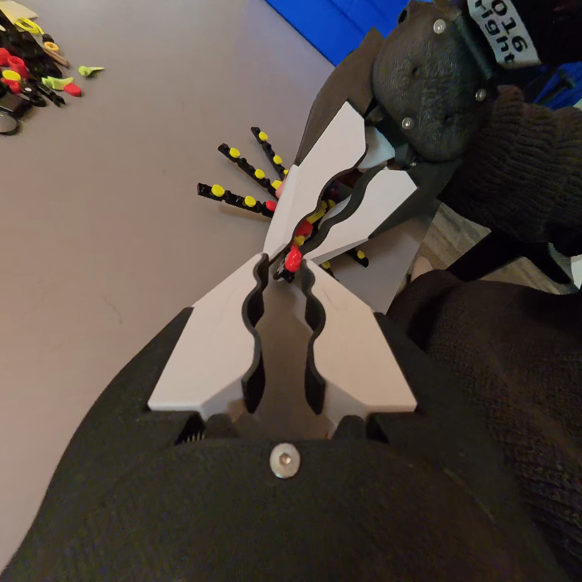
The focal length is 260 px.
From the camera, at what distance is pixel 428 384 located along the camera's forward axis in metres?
0.070

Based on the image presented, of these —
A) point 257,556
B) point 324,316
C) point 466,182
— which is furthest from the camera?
point 466,182

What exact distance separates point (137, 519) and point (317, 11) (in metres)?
0.506

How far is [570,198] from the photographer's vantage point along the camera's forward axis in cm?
24.0

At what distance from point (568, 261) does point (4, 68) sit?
22.77 inches

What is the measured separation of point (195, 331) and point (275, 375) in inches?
3.76

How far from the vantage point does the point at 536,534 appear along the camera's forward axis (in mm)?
46

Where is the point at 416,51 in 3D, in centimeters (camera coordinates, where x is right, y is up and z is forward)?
(6.2, 11.9, 12.5)

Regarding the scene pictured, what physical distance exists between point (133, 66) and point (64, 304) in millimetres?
208

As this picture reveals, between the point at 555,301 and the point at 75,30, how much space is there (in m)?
0.459

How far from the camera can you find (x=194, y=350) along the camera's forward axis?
7.9 cm

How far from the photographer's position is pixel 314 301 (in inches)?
4.07

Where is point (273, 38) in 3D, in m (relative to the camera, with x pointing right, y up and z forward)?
(-0.023, 0.327, 0.326)

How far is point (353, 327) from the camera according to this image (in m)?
0.088

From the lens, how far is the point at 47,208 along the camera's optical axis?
0.474 feet

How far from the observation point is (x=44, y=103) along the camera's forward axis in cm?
16.3

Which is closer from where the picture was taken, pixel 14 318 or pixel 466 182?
pixel 14 318

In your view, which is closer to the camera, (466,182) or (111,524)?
(111,524)

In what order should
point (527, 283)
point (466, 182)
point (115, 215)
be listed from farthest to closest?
point (527, 283) → point (466, 182) → point (115, 215)

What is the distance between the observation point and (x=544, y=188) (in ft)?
0.792

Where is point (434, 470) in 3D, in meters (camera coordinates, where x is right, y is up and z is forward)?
(0.027, -0.034, 0.050)

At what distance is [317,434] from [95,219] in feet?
0.630

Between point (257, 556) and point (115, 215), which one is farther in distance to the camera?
point (115, 215)
